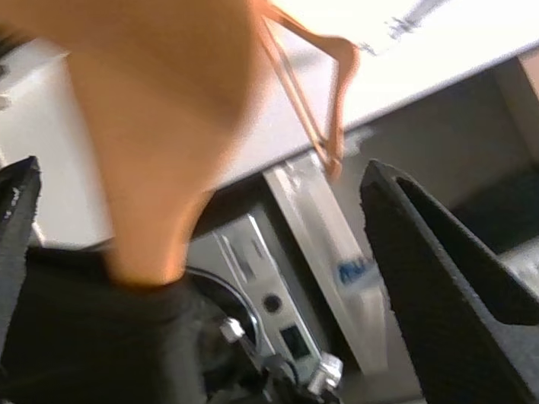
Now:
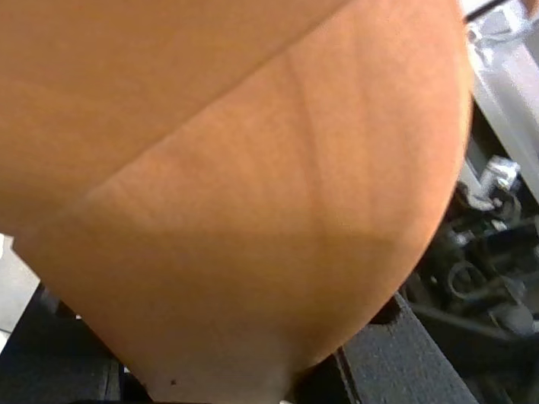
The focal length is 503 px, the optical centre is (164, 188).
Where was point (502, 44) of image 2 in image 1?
[308, 175]
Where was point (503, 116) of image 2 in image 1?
[308, 237]
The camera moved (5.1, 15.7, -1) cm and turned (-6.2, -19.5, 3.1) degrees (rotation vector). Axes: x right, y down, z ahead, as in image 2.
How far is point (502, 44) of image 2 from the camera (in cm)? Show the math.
Match in image 1: (308, 175)
Lens distortion: small
With the camera's turn undone = (308, 175) rotated by (6.2, 19.5, -3.1) degrees = (523, 98)
Shift in y = 98 - 44 = 54 px
Pixels from centre = 98 - 188 = -90 px
Depth = (focal length * move down - pixels from centre * move ahead) / shift = (503 * 15.7 - (-90) * (-1)) / 54 = (7897.1 - 90) / 54 = 7807.1 / 54 = 144.6 cm
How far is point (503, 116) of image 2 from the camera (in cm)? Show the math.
Match in image 1: (308, 237)
Lens distortion: small
With the camera's turn undone = (308, 237) rotated by (6.2, 19.5, -3.1) degrees = (523, 171)
Shift in y = 171 - 116 = 55 px
Pixels from centre = 171 - 188 = -17 px
Depth = (focal length * move down - pixels from centre * move ahead) / shift = (503 * 15.7 - (-17) * (-1)) / 55 = (7897.1 - 17) / 55 = 7880.1 / 55 = 143.3 cm
